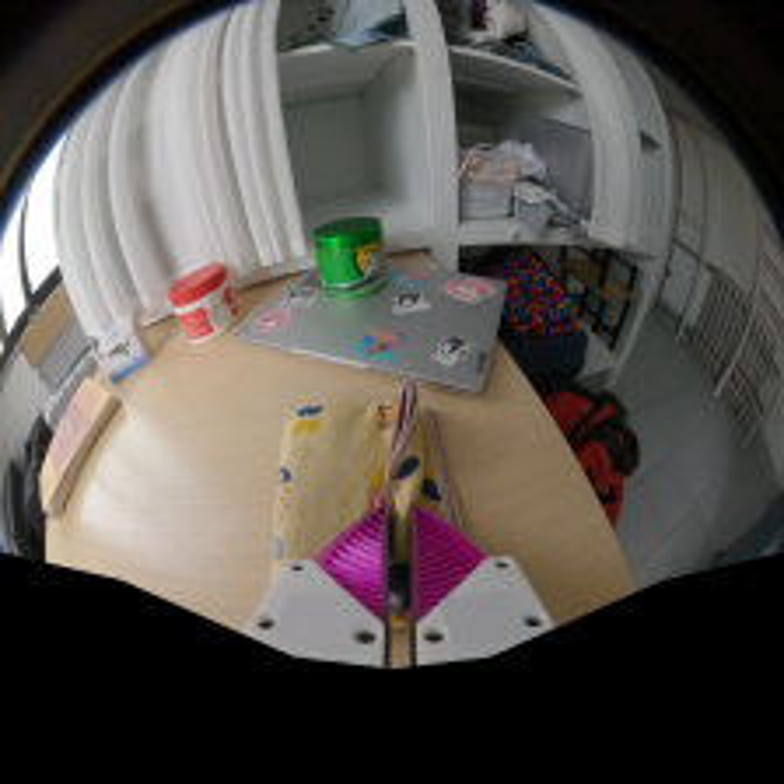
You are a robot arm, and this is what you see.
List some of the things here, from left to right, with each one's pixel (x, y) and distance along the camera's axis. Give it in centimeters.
- red and white container: [204, 302], 34.0 cm
- green jar: [351, 250], 32.8 cm
- gray laptop: [439, 327], 31.9 cm
- white shelving unit: [470, 232], 49.9 cm
- clear plastic bin: [488, 176], 44.0 cm
- colorful patterned bag: [537, 302], 68.7 cm
- red backpack: [596, 428], 87.4 cm

